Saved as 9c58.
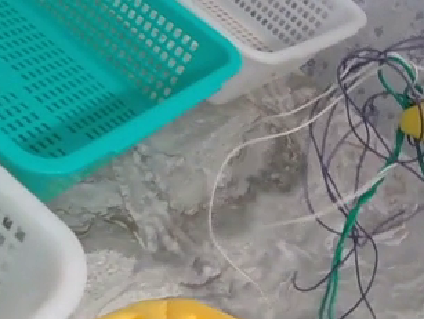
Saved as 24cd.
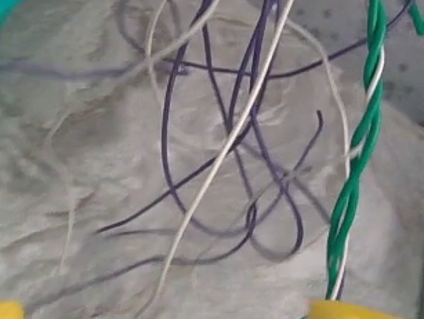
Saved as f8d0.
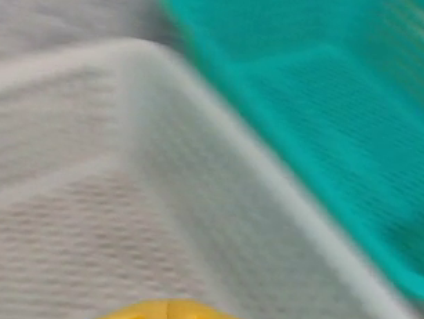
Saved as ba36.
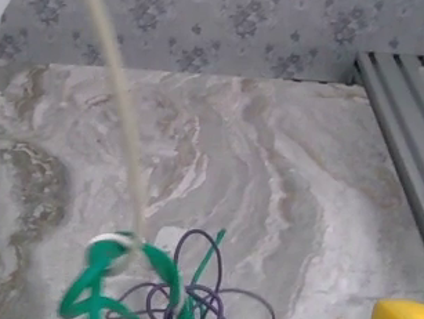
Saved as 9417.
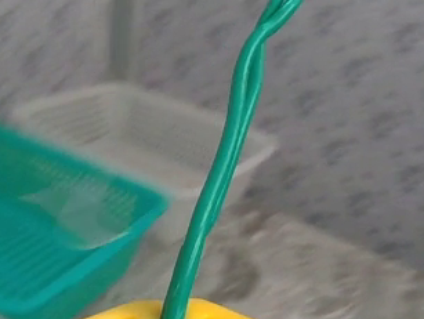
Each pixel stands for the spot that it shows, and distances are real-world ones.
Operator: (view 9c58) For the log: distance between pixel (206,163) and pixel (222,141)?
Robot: Around 4.3 centimetres, point to point.
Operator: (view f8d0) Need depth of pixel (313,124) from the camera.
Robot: It's about 53.4 centimetres away.
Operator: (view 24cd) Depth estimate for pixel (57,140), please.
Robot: Pixel (57,140) sits about 38.6 centimetres away.
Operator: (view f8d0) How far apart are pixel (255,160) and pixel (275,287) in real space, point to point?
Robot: roughly 8.1 centimetres
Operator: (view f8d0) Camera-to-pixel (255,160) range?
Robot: That's 35.1 centimetres.
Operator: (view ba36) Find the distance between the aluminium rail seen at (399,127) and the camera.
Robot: Around 55.6 centimetres.
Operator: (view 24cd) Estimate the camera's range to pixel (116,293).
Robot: It's 34.1 centimetres away.
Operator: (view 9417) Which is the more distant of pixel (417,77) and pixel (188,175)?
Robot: I'd go with pixel (188,175).
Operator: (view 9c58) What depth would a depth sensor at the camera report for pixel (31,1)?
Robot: It's 57.9 centimetres away.
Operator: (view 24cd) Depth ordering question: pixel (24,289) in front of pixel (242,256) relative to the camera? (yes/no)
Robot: Yes.
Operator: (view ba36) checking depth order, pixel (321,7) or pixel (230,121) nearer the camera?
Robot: Pixel (230,121).
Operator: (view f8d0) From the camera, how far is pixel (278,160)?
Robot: Looks like 37.3 centimetres.
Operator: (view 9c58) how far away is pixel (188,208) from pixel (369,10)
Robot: They're about 41.7 centimetres apart.
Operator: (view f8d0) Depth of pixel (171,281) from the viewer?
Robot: About 39.6 centimetres from the camera.
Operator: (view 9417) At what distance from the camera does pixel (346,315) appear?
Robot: Somewhere near 66.4 centimetres.
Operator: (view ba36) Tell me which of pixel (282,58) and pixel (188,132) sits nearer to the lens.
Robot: Pixel (188,132), it seems.
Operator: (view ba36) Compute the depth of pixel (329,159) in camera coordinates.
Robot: Estimated at 50.9 centimetres.
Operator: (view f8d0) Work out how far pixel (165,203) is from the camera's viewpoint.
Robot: Its depth is about 43.2 centimetres.
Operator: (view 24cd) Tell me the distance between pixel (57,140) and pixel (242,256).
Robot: They're about 16.1 centimetres apart.
